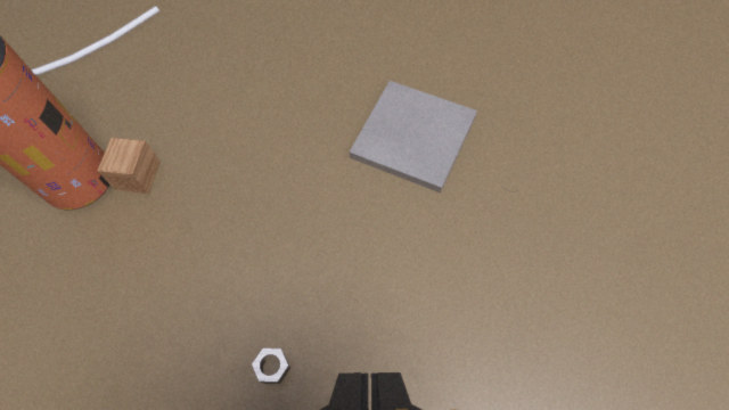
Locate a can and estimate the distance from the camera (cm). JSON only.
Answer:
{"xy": [44, 139], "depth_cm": 32.1}

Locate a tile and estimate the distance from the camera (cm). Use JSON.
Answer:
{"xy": [414, 136], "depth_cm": 39.3}

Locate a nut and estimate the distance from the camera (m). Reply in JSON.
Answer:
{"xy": [261, 361], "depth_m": 0.324}

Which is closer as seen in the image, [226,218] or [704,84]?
[226,218]

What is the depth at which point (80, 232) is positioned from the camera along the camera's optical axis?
1.238ft

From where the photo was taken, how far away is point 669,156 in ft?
1.27

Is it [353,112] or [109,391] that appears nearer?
[109,391]

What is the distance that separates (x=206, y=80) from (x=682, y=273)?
1.252 ft

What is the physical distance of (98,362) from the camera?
33.5 cm

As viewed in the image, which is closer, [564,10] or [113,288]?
[113,288]

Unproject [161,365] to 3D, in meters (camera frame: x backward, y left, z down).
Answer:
(-0.333, 0.129, 0.101)

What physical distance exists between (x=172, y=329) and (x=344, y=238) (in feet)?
0.42

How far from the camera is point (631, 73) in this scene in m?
0.42

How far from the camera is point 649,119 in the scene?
0.40 m

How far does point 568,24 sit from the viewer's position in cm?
44.8

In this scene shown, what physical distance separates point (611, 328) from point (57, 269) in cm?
37.1

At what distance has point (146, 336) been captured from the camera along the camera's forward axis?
1.121ft

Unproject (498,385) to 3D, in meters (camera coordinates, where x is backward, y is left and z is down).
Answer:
(-0.320, -0.081, 0.110)

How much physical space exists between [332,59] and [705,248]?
0.31 m

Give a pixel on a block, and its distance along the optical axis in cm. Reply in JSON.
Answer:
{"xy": [129, 165], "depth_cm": 36.4}

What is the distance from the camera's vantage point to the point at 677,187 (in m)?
0.38
